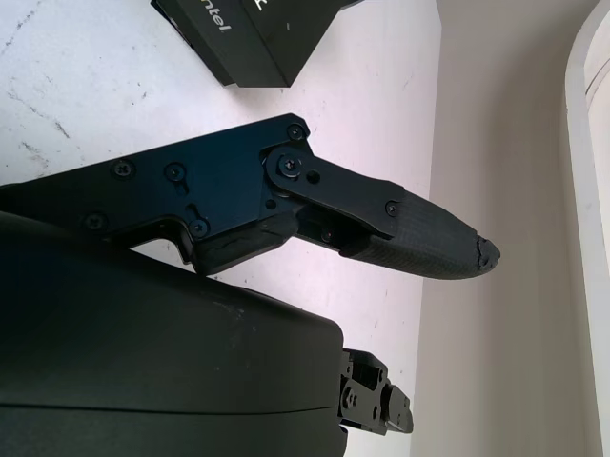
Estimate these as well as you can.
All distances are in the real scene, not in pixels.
| pixel (417,360)–pixel (389,131) distance | 11 inches. |
| depth of pixel (90,91) | 6 inches. |
| straight-line distance pixel (237,370) to pixel (90,91) | 5 inches. |
